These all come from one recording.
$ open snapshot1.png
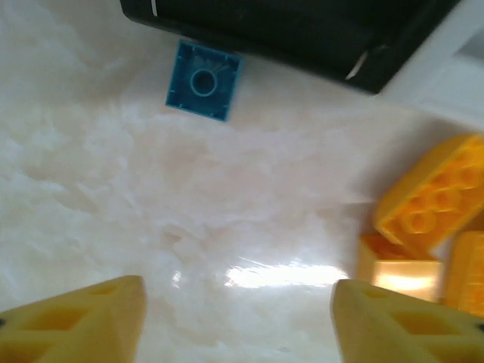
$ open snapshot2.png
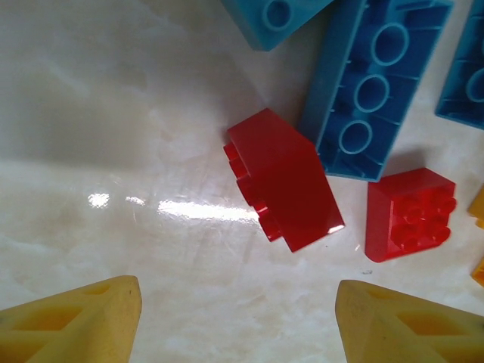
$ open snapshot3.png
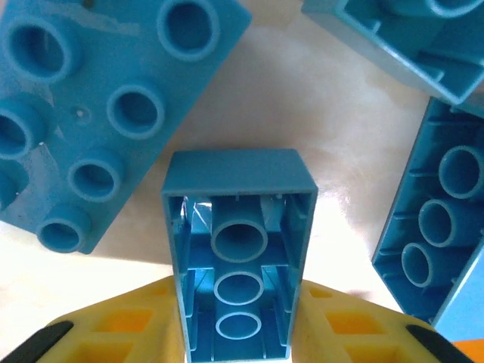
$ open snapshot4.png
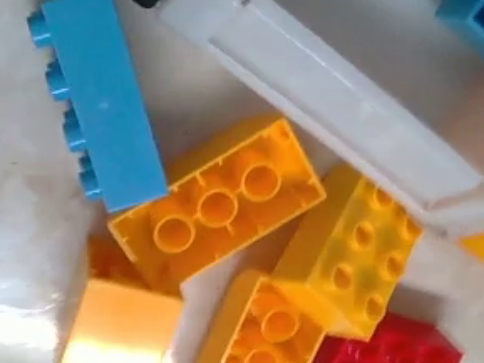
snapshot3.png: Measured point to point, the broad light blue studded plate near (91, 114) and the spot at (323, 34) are 5 cm apart.
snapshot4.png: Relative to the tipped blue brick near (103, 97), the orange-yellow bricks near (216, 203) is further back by 3 cm.
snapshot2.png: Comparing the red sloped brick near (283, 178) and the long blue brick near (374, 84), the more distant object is the long blue brick.
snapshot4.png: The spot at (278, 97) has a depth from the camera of 19 cm.
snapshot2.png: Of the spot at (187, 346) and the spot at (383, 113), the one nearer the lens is the spot at (383, 113).
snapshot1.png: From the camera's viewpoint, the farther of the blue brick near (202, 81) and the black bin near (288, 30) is the blue brick.
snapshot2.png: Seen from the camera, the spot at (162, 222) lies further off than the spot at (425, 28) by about 4 cm.
